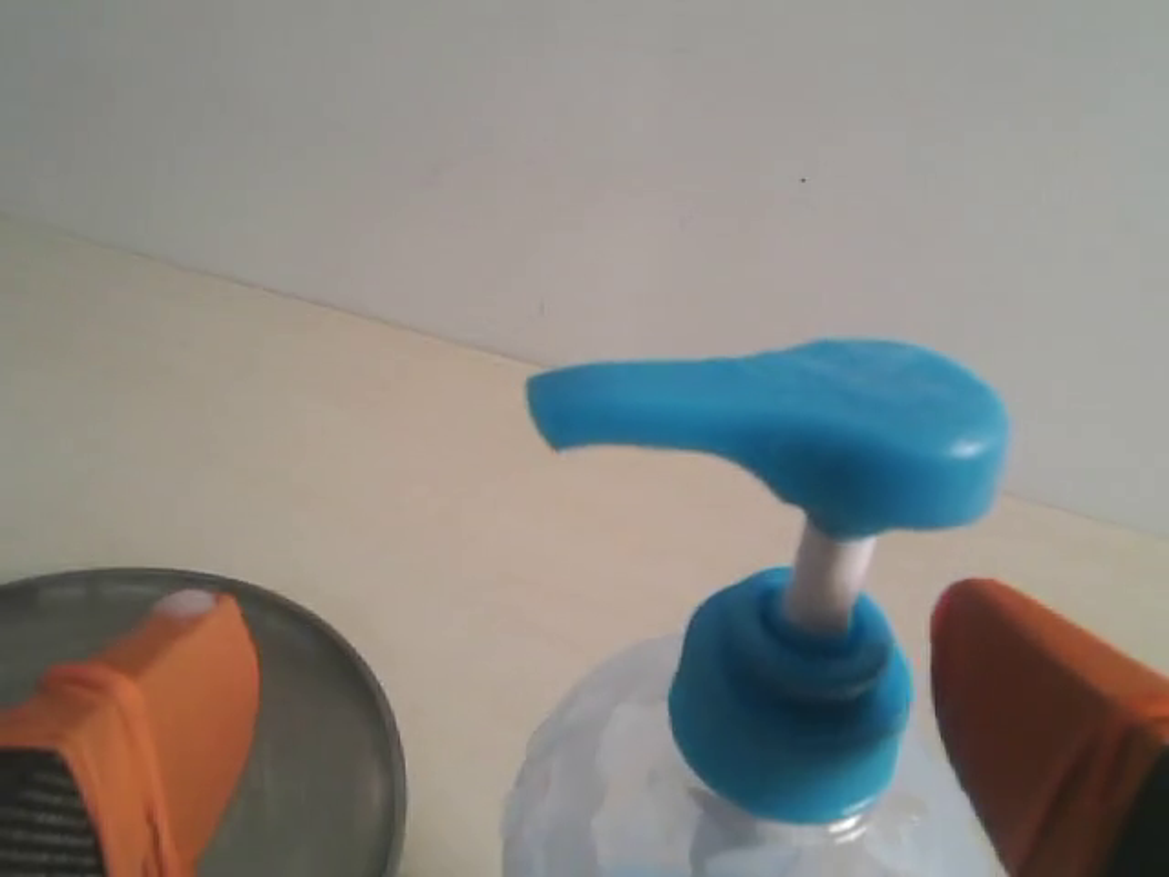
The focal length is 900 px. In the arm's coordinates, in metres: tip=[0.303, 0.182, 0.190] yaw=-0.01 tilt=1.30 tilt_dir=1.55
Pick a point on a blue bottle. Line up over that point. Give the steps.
Blue bottle: pixel (740, 748)
Going straight down, the gripper lands at: (568, 848)
Error right in the image ≈ 0.020 m
Error up in the image ≈ -0.009 m, ignoring height (the point only appears above the landing spot because of the viewpoint)
Image right, in the arm's axes = (cos(yaw), sin(yaw)) = (cos(-0.01), sin(-0.01)) = (1.000, -0.010)
Image up, in the arm's axes = (-sin(yaw), cos(yaw)) = (0.010, 1.000)
Move = error right · image right + error up · image up = 0.020 · (1.000, -0.010) + (-0.009) · (0.010, 1.000) = (0.020, -0.009) m
Goal = tip + move = (0.303, 0.182) + (0.020, -0.009) = (0.323, 0.173) m
Length of the move = √(0.020² + (-0.009)²) = 0.022 m
Lined up already (within 0.02 m)? 0.022 ≥ 0.02, so no
